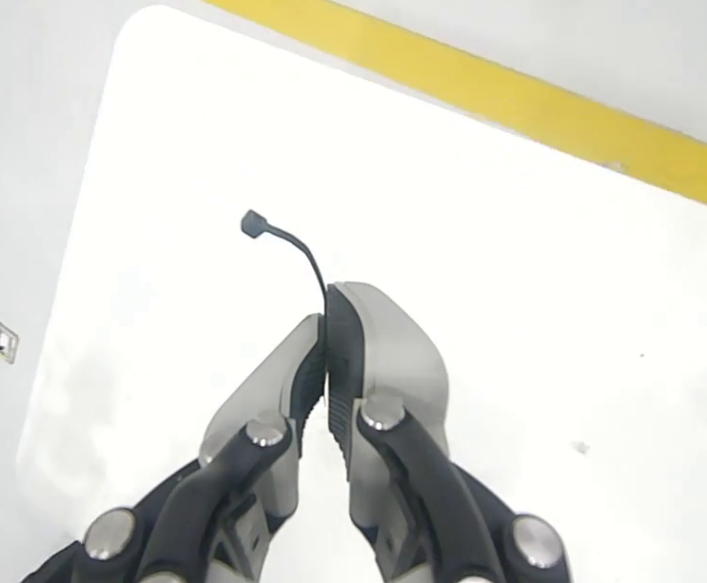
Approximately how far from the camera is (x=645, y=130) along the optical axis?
86.2 centimetres

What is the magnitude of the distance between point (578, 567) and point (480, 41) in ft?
3.083

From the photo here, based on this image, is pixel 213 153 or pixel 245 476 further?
pixel 213 153

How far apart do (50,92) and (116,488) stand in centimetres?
130.5

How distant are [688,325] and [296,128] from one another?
0.319 m

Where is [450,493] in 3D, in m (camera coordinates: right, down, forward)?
(0.016, 0.034, 0.071)

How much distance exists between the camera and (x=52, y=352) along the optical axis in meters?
0.460

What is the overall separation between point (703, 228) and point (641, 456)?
0.524ft

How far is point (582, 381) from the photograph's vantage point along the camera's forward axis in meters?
0.318

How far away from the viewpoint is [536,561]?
6.5 cm

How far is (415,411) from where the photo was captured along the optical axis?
0.091 meters

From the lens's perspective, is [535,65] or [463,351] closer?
[463,351]

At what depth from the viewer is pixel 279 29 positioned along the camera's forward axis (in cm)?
103.5

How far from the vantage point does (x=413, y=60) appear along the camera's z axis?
0.957 metres

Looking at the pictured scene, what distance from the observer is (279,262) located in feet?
1.228

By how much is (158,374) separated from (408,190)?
12.09 inches

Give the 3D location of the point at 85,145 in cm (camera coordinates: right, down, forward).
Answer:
(-80.2, -42.9, 122.2)

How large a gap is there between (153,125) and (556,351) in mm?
400

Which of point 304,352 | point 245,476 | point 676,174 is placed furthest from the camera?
point 676,174

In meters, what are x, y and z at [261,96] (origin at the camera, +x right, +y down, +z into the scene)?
(-0.080, -0.165, 0.364)

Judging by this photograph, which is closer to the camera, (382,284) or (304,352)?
(304,352)

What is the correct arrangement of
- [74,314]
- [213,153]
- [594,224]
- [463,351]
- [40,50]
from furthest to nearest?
1. [40,50]
2. [74,314]
3. [213,153]
4. [463,351]
5. [594,224]

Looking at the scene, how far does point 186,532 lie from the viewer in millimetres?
60
